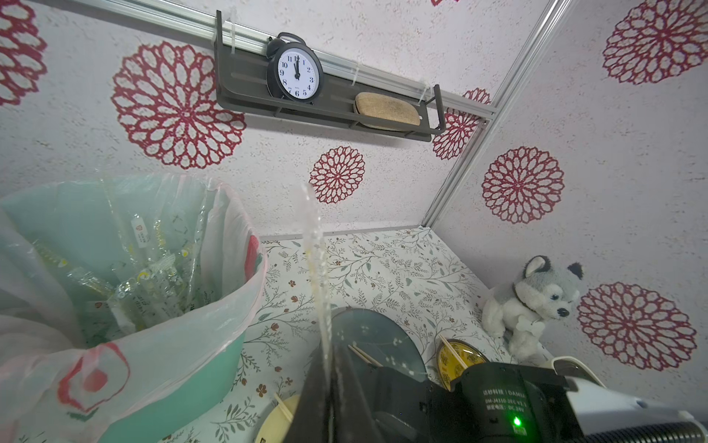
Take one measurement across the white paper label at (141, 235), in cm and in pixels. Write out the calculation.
Real size ≈ 3.8 cm
Edges: (135, 216), (145, 246)
Apparent size = √((145 − 135)² + (246 − 216)²) = 32 px
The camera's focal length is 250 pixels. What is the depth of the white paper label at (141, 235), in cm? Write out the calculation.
Distance from the camera = focal length × real size / apparent size = 250 × 3.8 / 32 = 29.7 cm
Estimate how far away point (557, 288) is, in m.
0.52
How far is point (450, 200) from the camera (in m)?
0.92
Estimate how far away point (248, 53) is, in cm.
40.0
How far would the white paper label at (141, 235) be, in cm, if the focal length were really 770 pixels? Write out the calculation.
Distance from the camera = focal length × real size / apparent size = 770 × 3.8 / 32 = 91.4 cm
